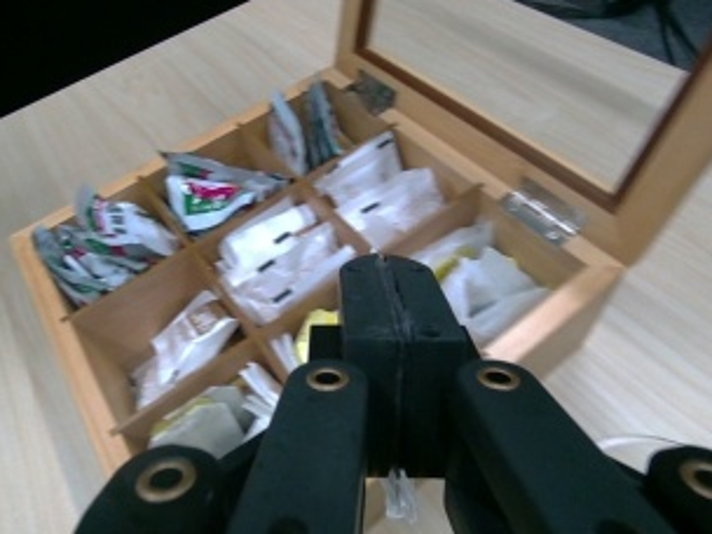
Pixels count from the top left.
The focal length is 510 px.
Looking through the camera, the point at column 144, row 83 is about 49.1 centimetres away.
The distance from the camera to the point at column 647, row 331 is 29.3 centimetres.
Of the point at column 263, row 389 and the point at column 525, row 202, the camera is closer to the point at column 263, row 389.
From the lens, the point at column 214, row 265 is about 27.5 centimetres away.
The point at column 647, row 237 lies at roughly 22.3 centimetres from the camera.
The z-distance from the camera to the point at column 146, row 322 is 27.4 centimetres.
